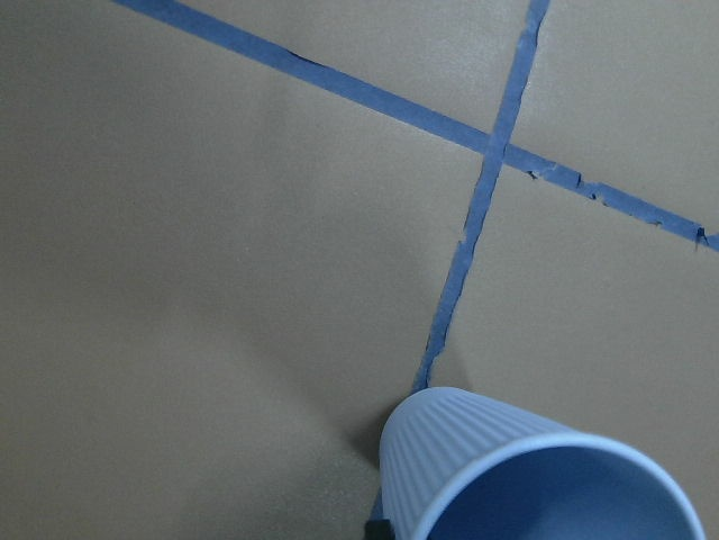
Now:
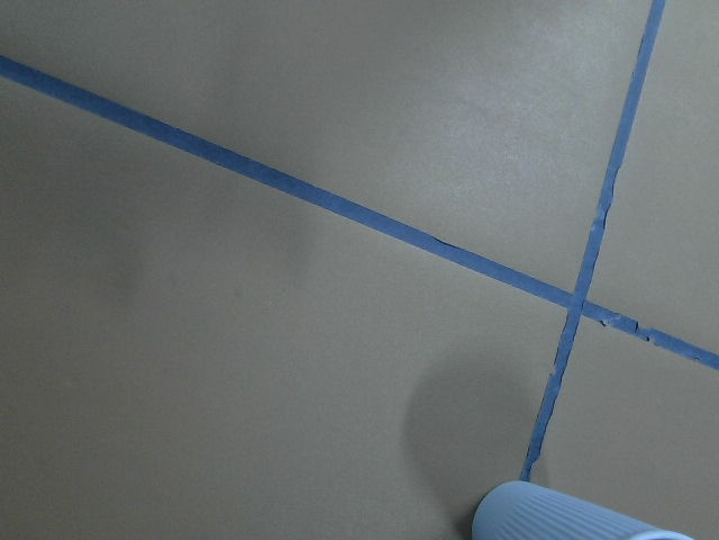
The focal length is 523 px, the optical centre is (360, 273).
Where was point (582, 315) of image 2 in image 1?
[504, 164]
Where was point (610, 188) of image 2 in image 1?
out of view
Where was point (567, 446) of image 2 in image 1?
[482, 335]
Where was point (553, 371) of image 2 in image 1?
[463, 238]
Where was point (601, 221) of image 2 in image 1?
[532, 34]
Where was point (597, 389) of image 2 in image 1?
[523, 262]
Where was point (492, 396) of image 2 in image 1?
[377, 271]
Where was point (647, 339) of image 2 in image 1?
[593, 197]
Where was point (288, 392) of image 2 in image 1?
[76, 264]
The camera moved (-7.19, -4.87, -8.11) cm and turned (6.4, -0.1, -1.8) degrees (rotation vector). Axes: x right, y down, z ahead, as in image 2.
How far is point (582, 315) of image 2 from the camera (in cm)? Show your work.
In image 1: (504, 164)
Lens distortion: small
Corrected for the turn = (504, 164) rotated by (-6.4, 0.1, 1.8) degrees = (505, 228)
Shift in y = 228 − 315 = -87 px
Pixels from centre = 228 − 273 = -45 px
Depth = (focal length × move down − pixels from centre × move ahead) / shift = (523 × (-4.87) − (-45) × (-8.11)) / (-87) = (-2547.01 − 364.95) / (-87) = -2911.96 / (-87) = 33.5 cm
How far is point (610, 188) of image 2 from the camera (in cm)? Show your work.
In image 1: out of view, so can't triangulate
Depth by eye ≈ 34.5 cm
